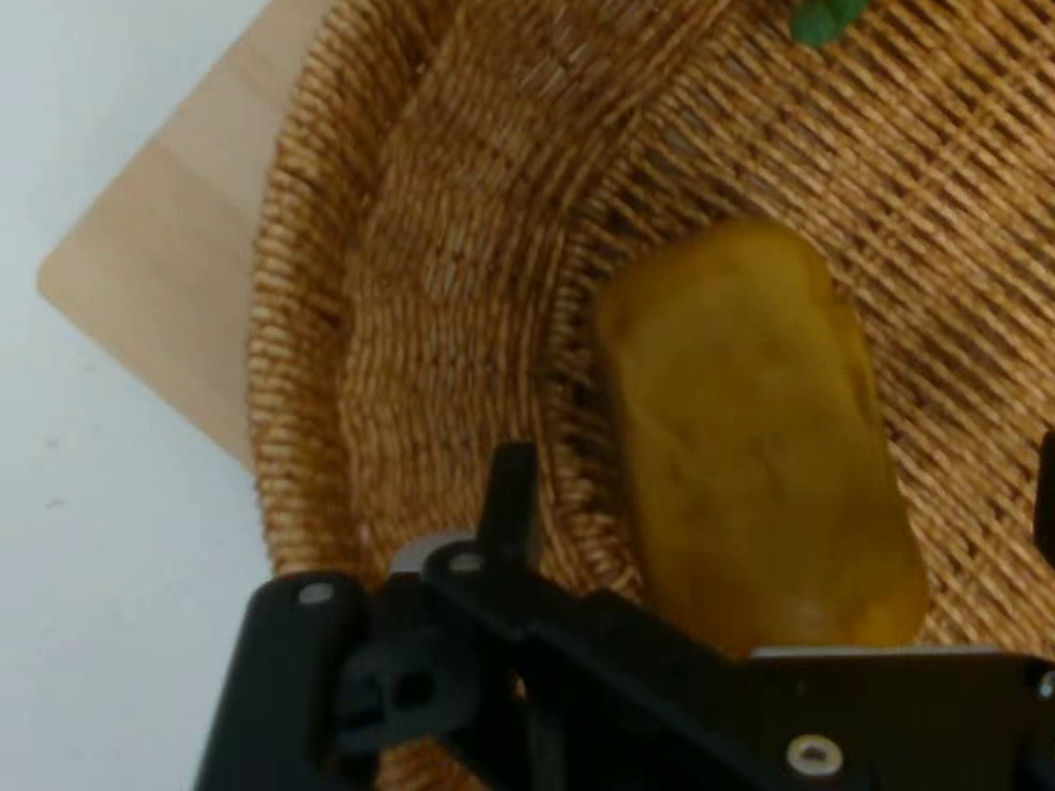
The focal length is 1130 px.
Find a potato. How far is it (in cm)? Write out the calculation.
Location: (759, 435)
Endpoints: (627, 480), (880, 417)
Size in pixels = √((880 − 627)² + (480 − 417)²) = 261 px
Real size ≈ 4.9 cm
Depth = focal length × real size ÷ size in pixels = 1130 × 4.9 ÷ 261 = 21.2 cm
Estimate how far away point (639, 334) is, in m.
0.213
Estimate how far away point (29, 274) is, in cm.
28.1
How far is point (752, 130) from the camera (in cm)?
25.8
